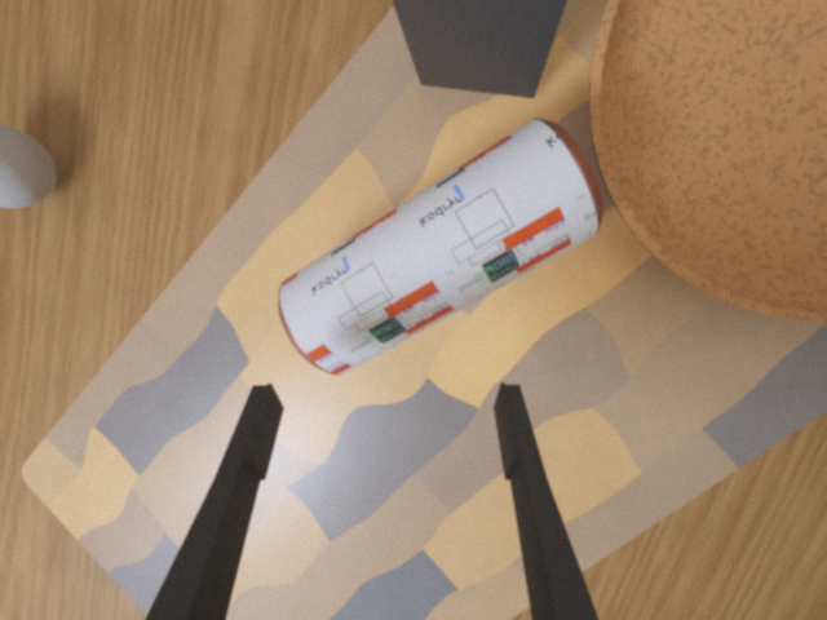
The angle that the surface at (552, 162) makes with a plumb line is 79 degrees.
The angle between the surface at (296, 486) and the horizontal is 0 degrees.
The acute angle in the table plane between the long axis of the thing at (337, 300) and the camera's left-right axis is 31 degrees.
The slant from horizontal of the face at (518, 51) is 90 degrees.
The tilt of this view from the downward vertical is 13 degrees.
